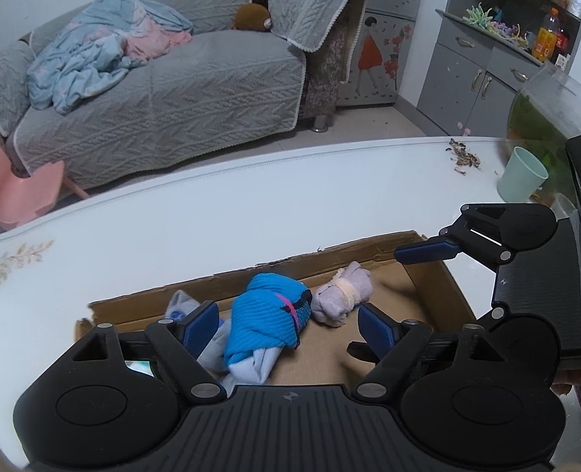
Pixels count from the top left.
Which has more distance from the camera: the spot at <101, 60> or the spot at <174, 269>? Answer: The spot at <101, 60>
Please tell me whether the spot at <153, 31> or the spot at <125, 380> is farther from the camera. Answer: The spot at <153, 31>
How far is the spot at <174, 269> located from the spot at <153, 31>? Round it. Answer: 109cm
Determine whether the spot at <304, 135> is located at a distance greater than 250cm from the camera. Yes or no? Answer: No
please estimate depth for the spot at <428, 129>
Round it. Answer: 126cm
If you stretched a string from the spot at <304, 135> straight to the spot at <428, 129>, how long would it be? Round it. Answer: 67cm
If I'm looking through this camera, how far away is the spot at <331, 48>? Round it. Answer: 86cm
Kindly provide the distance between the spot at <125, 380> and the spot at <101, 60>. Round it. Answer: 104cm
